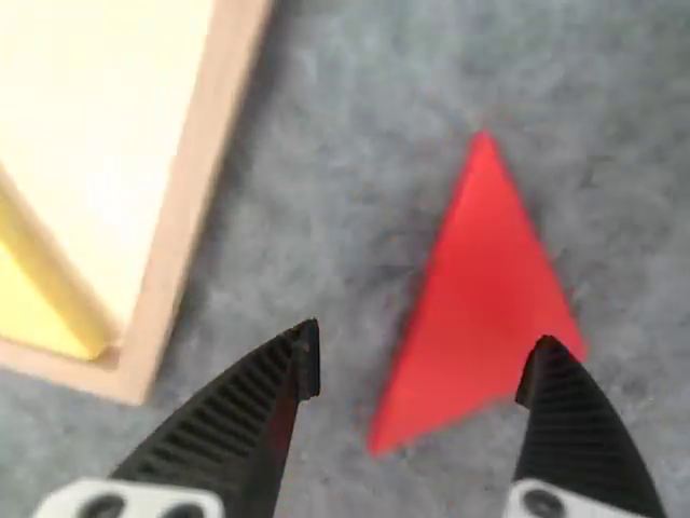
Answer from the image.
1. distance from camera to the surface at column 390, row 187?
Roughly 123 mm
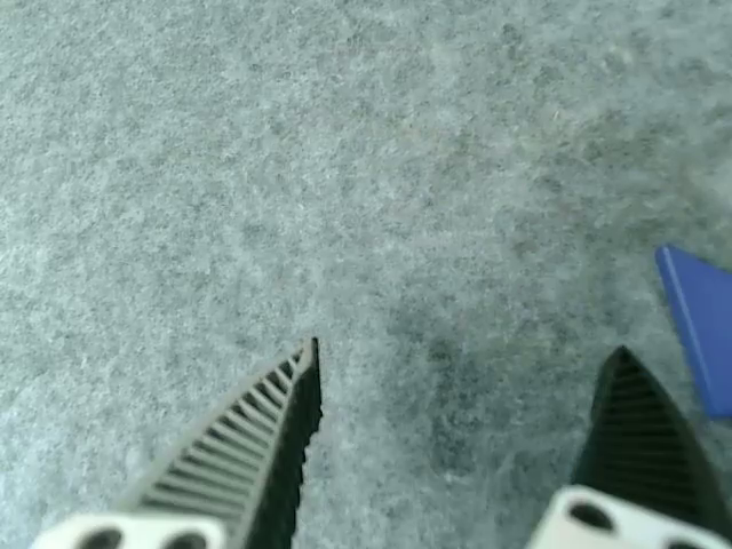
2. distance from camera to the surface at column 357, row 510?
Roughly 147 mm
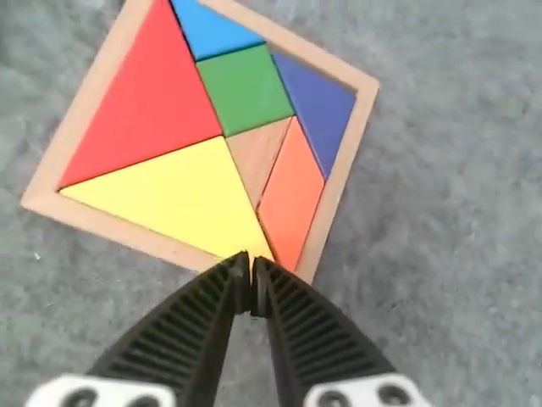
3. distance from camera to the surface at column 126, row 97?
Roughly 159 mm
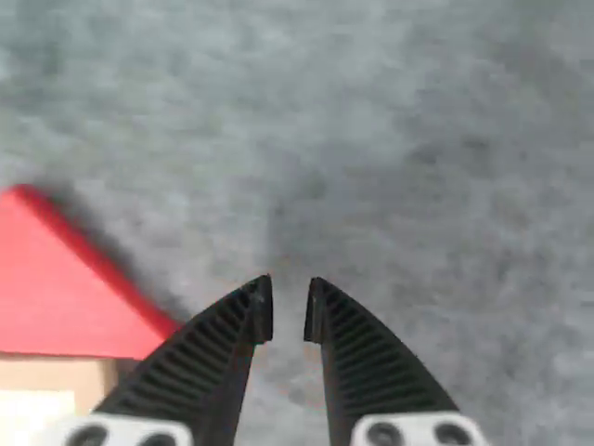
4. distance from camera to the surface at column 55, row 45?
Roughly 113 mm
